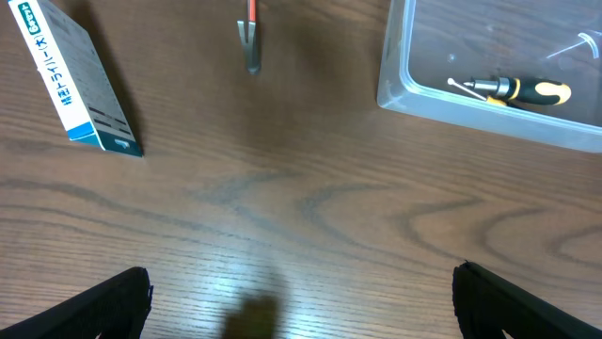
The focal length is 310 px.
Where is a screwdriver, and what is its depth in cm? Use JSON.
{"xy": [530, 90], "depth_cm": 35.2}
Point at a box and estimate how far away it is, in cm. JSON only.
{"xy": [57, 39], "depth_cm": 25.5}
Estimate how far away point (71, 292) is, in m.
0.298
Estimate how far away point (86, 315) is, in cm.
7.0
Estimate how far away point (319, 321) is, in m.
0.324
